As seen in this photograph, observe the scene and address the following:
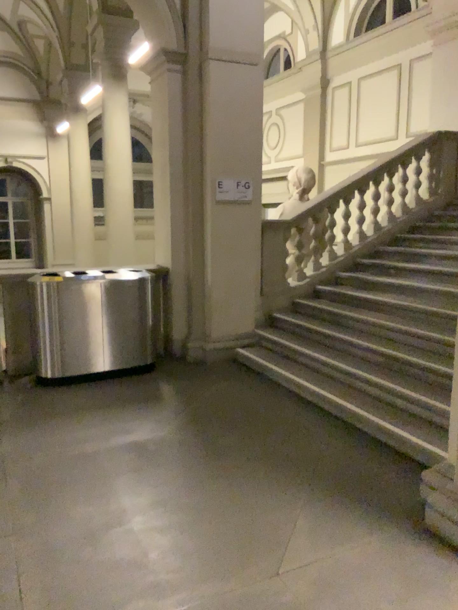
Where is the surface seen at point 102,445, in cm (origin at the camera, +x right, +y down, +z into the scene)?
(-85, 100, 347)

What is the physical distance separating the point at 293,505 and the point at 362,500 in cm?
39

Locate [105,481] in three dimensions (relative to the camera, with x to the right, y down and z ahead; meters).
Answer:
(-0.72, 1.08, 2.99)

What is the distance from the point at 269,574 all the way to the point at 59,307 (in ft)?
10.4

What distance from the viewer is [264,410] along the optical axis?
4137mm

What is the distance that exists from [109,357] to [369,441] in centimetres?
257

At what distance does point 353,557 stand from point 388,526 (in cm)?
34

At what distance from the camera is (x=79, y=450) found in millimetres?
3395

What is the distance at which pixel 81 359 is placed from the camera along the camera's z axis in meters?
4.82

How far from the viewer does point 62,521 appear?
8.54 feet

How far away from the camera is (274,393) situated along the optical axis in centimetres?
452

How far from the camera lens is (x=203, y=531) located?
8.27 ft

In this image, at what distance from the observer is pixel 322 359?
4.74 metres

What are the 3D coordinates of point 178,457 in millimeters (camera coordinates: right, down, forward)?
(-318, 1031, 3299)

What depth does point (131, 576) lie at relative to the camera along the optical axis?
7.25 ft

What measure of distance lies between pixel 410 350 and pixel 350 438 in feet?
3.71

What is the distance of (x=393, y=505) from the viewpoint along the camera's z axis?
275cm

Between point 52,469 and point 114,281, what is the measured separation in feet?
6.80
